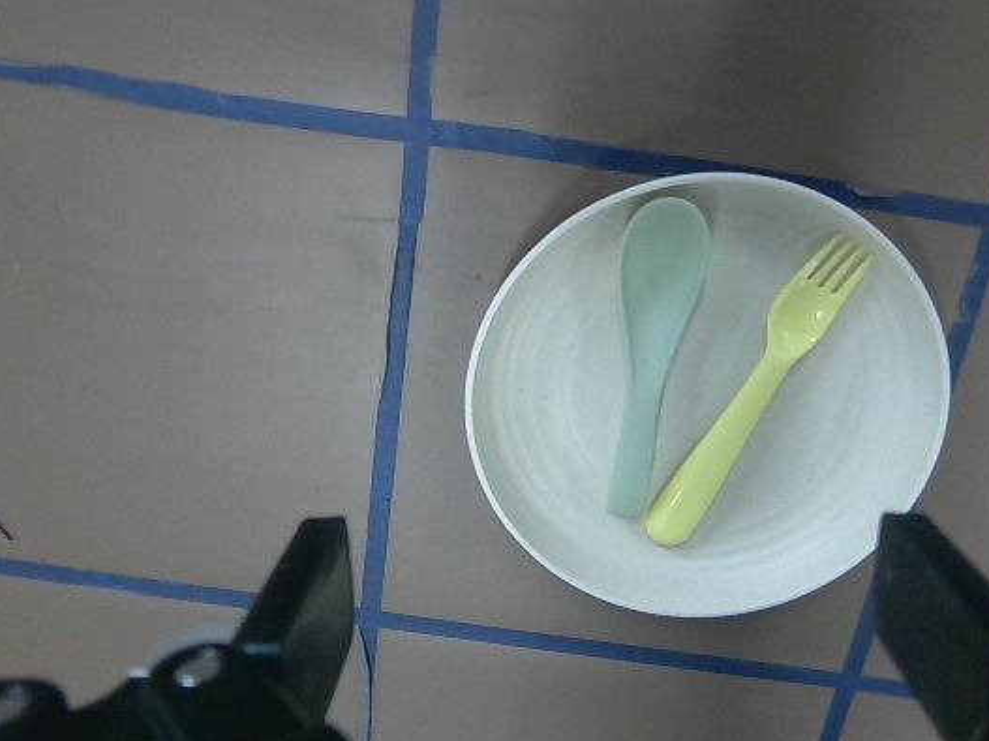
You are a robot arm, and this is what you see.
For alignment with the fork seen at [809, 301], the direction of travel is right.
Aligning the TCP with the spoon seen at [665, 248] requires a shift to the right.
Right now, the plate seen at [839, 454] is 0.27 m from the gripper tips.
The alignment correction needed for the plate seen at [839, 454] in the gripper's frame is 0.11 m right and 0.07 m down.
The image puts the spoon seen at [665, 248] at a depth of 0.37 m.
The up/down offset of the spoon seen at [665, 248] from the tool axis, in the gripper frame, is 0.03 m up.
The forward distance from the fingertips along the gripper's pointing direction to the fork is 0.21 m.
